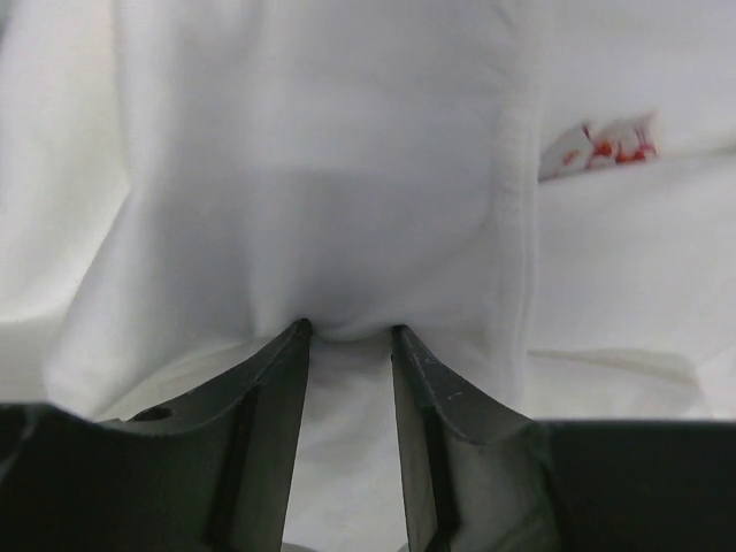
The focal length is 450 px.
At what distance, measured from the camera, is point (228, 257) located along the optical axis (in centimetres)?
13.5

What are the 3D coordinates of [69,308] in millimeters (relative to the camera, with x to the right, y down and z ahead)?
(-88, 9, 131)

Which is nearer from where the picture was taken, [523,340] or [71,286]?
[71,286]

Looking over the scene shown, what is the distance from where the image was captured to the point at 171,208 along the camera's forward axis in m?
0.126

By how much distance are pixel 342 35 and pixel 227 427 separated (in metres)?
0.097

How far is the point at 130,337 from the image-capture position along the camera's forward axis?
13.5cm

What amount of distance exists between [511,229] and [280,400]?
0.279 ft

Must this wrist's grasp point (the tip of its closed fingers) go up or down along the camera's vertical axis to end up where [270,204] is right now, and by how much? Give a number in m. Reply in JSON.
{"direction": "up", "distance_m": 0.039}

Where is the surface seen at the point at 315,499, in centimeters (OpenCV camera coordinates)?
(-1.9, 8.2, 16.7)

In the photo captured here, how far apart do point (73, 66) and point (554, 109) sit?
12.6cm

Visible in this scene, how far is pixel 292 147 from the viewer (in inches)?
4.84

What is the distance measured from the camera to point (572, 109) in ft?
0.421

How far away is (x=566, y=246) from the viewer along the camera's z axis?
0.480ft

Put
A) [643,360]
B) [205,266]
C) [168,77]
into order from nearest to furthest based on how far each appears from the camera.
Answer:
1. [168,77]
2. [205,266]
3. [643,360]

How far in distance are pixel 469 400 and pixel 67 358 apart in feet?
0.399

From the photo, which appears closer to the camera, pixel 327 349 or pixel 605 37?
pixel 605 37

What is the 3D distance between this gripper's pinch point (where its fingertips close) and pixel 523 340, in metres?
0.060

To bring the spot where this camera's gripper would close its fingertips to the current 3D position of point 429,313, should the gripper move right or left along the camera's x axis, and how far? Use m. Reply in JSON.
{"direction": "right", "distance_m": 0.026}

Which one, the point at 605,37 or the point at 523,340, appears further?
the point at 523,340

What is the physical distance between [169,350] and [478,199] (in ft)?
0.347

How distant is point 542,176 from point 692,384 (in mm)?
105

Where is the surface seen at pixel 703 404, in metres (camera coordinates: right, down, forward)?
(0.129, 0.048, 0.171)

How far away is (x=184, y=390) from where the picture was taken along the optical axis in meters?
0.147

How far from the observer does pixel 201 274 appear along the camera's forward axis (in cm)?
13.5

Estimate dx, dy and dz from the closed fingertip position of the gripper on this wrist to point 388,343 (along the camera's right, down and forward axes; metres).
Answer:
(0.013, 0.004, 0.002)

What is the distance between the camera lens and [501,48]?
0.119 metres

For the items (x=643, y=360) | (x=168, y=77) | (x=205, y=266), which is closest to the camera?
(x=168, y=77)
